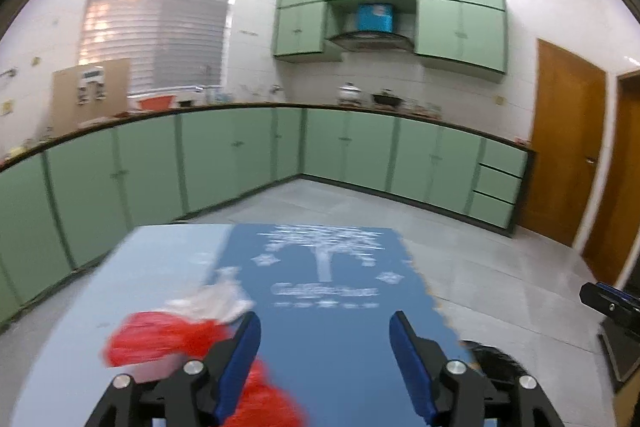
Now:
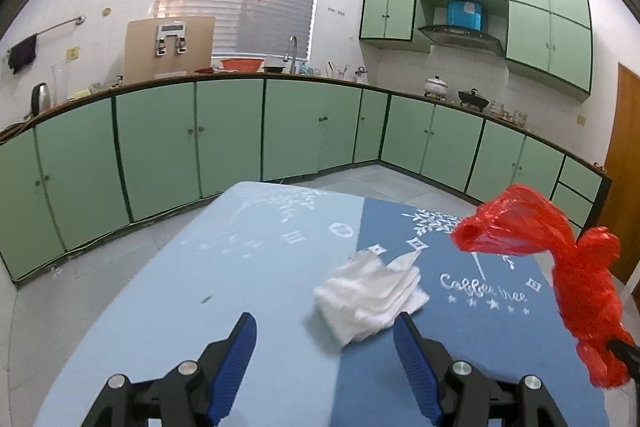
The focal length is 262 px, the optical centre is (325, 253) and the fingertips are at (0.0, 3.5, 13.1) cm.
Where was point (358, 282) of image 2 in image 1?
[191, 299]
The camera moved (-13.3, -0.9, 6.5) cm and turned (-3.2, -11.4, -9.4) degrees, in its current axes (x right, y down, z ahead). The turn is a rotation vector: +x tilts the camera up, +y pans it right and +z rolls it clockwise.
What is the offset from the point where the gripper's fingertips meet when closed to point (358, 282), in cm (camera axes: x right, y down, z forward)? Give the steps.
In image 1: (191, 299)
Lens distortion: too large to triangulate
Depth ≈ 21.9 cm
Right of the camera = (x − centre x) × depth / focal length = (358 − 325) × 21.9 / 262 = 2.8 cm
Down from the camera = (y − centre y) × depth / focal length = (282 − 253) × 21.9 / 262 = 2.4 cm
Offset = (right, down, depth) − fingertips = (2.8, 2.4, 21.9) − (0.0, 3.5, 13.1) = (2.8, -1.1, 8.8) cm
Between the fingers? no
